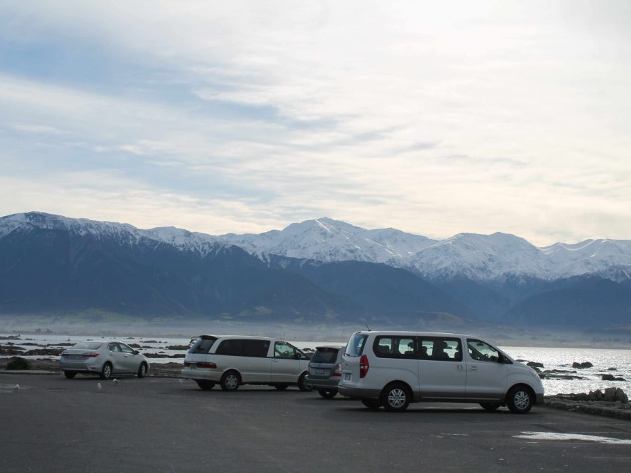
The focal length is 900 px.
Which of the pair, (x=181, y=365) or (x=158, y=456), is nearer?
(x=158, y=456)

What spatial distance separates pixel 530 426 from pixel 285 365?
13550 mm

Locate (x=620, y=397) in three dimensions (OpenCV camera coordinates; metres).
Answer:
(10.68, 5.62, 31.39)

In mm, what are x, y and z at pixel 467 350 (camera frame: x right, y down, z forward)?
(3965, 2972, 23512)

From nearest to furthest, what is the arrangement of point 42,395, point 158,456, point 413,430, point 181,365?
point 158,456, point 413,430, point 42,395, point 181,365

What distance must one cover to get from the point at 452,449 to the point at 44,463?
6.81 m

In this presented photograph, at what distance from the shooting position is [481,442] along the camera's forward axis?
1663 cm

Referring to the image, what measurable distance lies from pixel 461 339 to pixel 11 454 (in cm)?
1302

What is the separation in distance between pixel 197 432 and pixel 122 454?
11.3ft

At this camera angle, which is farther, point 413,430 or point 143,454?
point 413,430

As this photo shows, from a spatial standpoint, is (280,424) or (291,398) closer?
(280,424)

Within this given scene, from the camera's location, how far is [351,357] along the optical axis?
23289 millimetres

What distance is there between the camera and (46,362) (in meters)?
62.3

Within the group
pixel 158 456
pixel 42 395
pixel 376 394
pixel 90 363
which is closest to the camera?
pixel 158 456

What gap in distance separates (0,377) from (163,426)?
71.6ft

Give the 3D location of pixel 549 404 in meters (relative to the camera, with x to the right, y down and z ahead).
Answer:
(6.94, 4.99, 26.63)

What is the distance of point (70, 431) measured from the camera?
17.0m

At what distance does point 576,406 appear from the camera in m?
25.0

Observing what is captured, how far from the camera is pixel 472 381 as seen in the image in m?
23.2

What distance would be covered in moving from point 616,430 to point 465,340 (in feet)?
16.7

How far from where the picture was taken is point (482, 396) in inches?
917

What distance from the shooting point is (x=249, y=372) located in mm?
31818

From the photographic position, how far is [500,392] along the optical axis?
23395mm
